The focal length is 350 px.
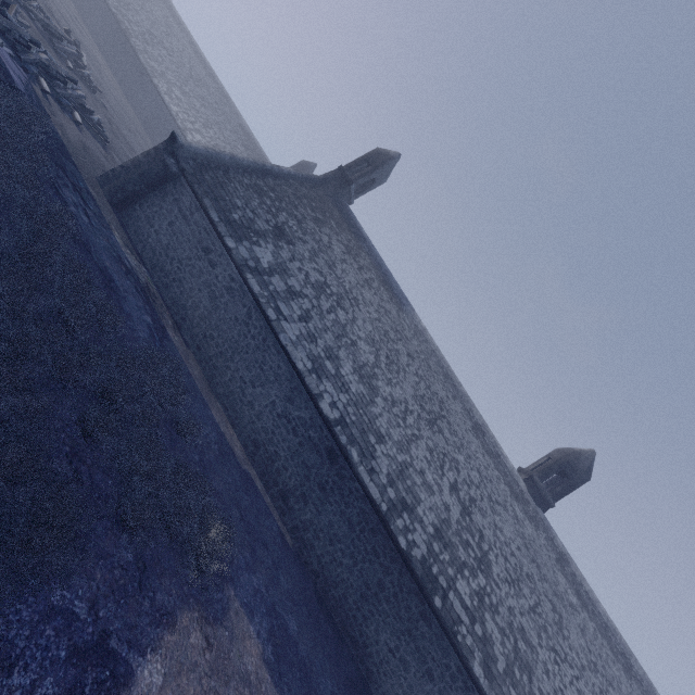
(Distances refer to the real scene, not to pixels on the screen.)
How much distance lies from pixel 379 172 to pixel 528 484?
1811cm

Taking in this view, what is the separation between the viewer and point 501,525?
14.8 m

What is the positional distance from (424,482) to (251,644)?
7815 millimetres

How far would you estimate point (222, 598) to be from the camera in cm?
641

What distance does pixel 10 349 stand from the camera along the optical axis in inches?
177

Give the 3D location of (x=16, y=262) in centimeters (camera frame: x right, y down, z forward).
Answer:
(-566, -146, 595)

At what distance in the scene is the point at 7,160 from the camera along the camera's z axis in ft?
23.7

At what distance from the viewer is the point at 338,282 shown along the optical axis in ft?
50.3

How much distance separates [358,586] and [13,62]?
19.5 metres

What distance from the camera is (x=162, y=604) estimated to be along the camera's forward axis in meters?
5.12

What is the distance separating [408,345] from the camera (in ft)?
54.7

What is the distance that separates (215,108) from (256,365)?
36.5 meters

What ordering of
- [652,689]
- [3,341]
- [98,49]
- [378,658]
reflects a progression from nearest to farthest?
[3,341] < [378,658] < [652,689] < [98,49]

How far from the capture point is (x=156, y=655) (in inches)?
181

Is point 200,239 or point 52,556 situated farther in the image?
point 200,239

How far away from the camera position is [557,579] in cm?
1566

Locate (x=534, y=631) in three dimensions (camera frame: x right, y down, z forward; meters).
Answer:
(6.97, 10.57, 12.93)

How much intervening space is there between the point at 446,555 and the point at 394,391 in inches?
235

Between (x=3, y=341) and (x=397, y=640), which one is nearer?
(x=3, y=341)

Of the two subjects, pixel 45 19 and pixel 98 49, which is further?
pixel 98 49

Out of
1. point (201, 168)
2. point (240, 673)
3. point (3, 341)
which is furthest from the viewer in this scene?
point (201, 168)

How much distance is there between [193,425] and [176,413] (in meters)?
0.61

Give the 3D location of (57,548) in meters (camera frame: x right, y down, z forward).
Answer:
(-3.31, 2.30, 3.96)
